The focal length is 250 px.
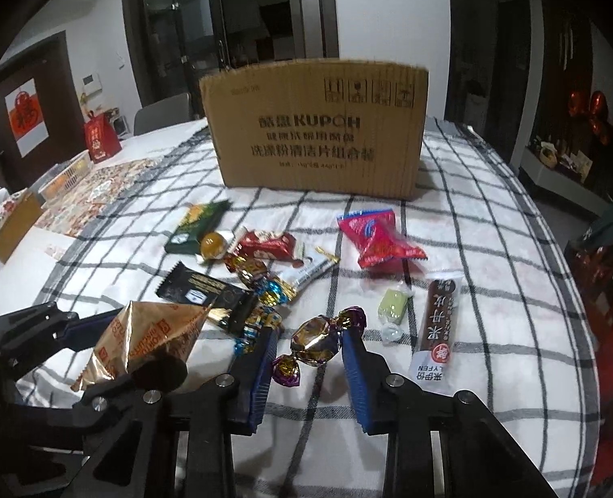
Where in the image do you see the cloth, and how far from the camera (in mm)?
(486, 270), 188 mm

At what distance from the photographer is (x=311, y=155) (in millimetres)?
253

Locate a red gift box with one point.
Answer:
[99,137]

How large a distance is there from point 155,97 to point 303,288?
2253mm

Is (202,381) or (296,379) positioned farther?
(202,381)

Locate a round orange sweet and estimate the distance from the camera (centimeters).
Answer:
[212,244], 22.2 centimeters

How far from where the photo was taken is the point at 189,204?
299 mm

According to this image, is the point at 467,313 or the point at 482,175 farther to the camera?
the point at 482,175

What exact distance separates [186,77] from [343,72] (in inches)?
74.59

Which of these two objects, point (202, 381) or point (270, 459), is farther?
point (202, 381)

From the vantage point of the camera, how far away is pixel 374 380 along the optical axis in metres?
0.076

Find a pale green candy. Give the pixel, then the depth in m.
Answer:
(392, 305), 0.166 m

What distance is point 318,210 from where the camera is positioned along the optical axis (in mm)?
265

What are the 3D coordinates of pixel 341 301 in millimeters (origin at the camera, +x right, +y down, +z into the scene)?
(26, 39, 182)

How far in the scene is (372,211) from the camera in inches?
9.21

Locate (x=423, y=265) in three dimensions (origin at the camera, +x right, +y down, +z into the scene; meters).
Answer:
(0.103, 0.013, 0.201)

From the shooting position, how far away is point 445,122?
1.722 feet

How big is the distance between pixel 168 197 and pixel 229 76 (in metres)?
0.207

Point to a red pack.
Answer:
[376, 240]

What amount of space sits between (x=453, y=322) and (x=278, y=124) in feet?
0.775

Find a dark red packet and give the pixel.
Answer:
(264, 244)

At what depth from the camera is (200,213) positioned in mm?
264

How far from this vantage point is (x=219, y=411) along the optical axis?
60 millimetres
